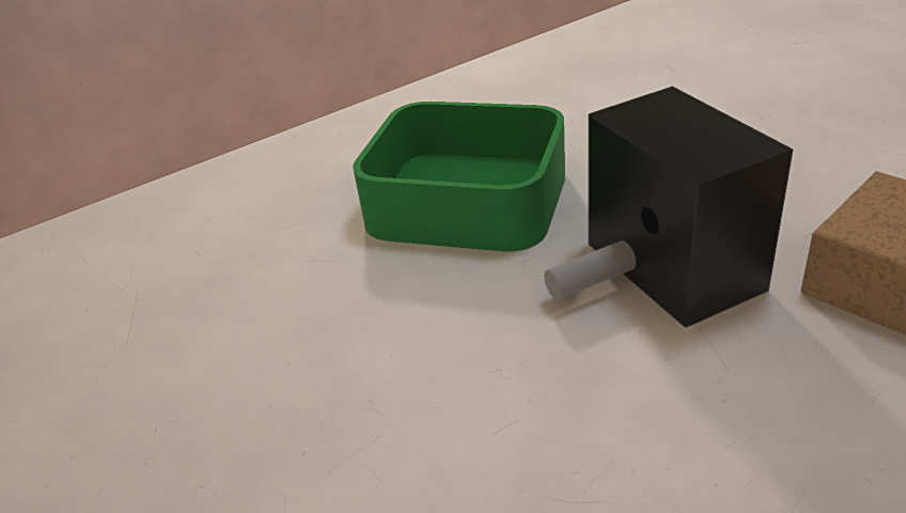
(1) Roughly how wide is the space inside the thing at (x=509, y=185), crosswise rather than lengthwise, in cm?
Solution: 7 centimeters
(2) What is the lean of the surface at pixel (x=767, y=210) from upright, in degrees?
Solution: 0°
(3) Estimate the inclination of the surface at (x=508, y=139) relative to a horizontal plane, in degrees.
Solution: 90°
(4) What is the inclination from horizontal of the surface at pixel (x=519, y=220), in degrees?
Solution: 90°
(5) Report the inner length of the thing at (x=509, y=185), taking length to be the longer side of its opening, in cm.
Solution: 8 centimeters
